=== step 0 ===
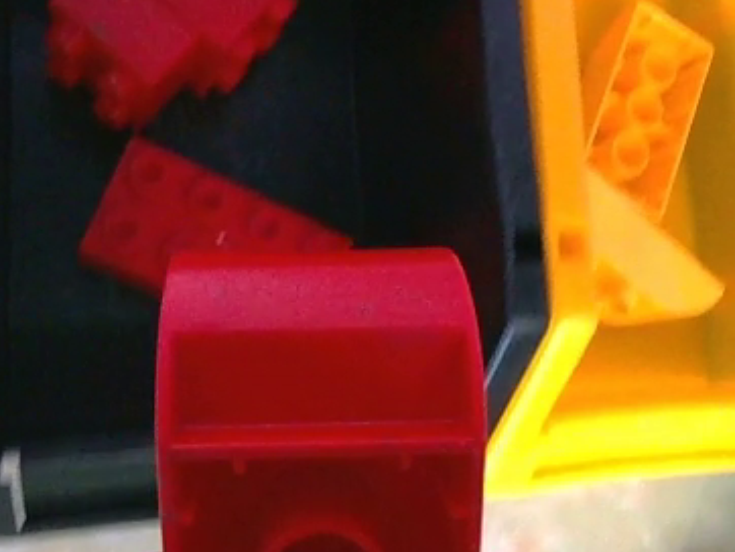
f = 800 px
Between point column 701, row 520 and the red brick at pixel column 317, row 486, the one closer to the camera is the red brick at pixel column 317, row 486.
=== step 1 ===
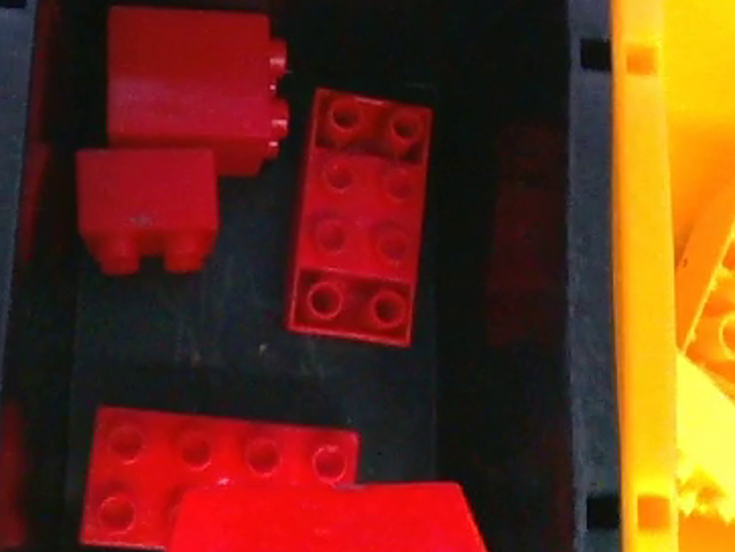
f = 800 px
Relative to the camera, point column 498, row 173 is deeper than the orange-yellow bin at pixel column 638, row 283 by 33 mm.
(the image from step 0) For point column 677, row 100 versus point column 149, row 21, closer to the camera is point column 149, row 21.
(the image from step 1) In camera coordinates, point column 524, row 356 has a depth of 172 mm.
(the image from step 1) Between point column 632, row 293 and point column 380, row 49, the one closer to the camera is point column 632, row 293.
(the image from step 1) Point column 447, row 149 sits 224 mm from the camera.
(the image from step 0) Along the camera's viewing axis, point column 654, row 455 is 222 mm out.
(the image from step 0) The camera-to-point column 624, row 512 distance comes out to 258 mm.
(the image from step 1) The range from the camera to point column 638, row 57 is 166 mm.
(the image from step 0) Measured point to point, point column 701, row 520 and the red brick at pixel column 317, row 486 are 231 mm apart.
